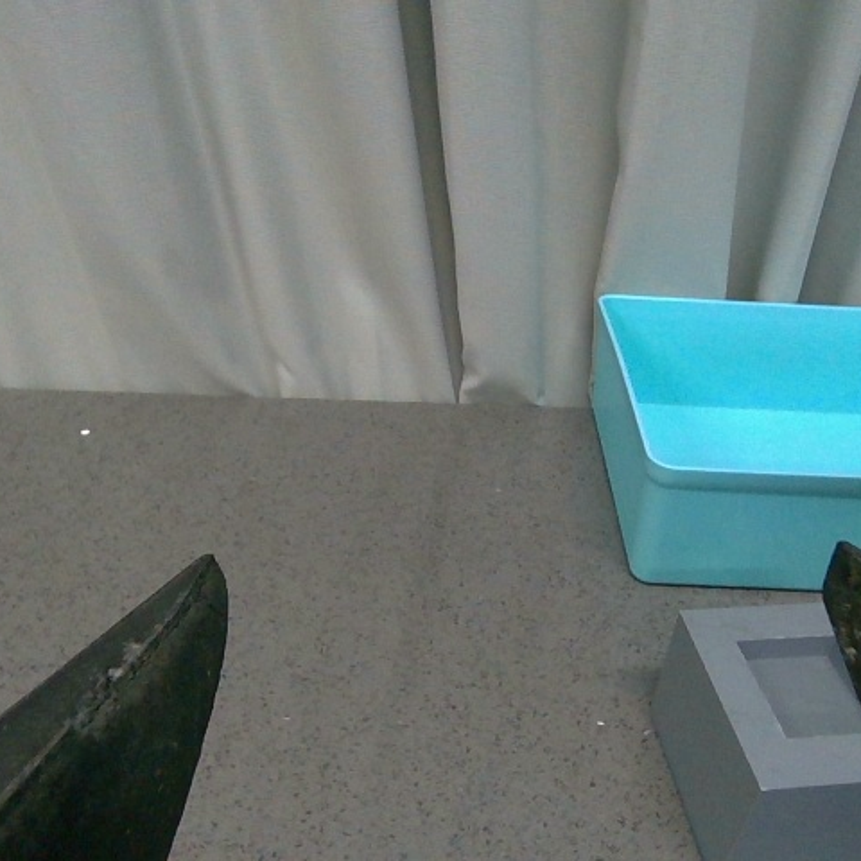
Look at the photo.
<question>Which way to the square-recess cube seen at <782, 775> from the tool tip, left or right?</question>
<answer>right</answer>
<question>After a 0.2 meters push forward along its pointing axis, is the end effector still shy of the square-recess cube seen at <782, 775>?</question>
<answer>No</answer>
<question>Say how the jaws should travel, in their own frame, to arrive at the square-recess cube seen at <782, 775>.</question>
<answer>Right: 0.119 meters; down: 0.182 meters; forward: 0.094 meters</answer>
